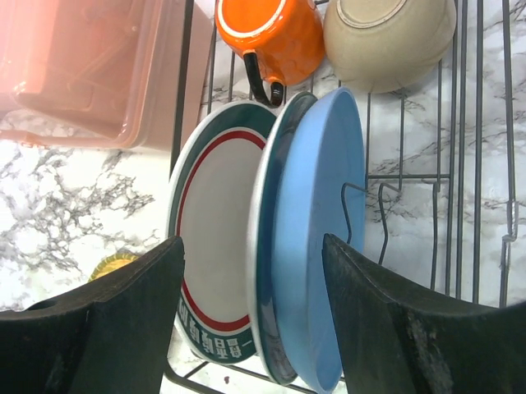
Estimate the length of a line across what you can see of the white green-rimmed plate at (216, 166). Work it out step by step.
True size ≈ 15.8 cm
Opposite edges: (204, 359), (226, 105)
Apparent size = √((226 − 204)² + (359 − 105)²) = 255 px
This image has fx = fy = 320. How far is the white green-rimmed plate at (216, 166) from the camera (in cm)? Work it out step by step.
Distance = focal length × true size / apparent size = 320 × 15.8 / 255 = 19.8 cm
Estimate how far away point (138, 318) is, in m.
0.093
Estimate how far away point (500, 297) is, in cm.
26.4
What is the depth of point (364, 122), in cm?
33.1
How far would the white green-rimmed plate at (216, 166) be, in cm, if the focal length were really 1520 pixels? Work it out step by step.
Distance = focal length × true size / apparent size = 1520 × 15.8 / 255 = 94.2 cm
